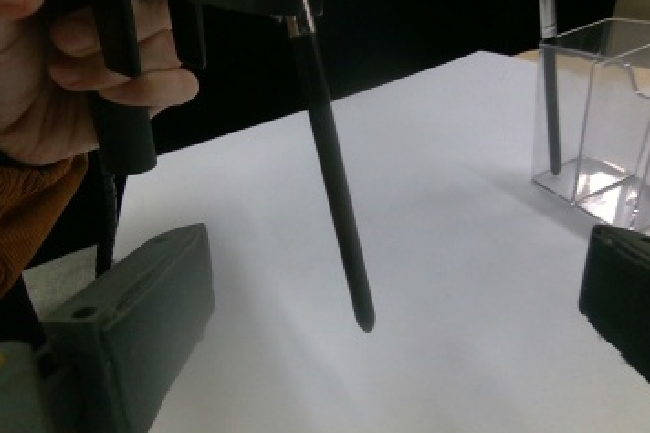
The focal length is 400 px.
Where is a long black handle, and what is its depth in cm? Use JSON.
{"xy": [304, 41], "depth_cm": 10.7}
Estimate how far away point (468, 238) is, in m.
0.259
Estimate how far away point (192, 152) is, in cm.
46.7
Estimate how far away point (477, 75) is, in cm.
48.9
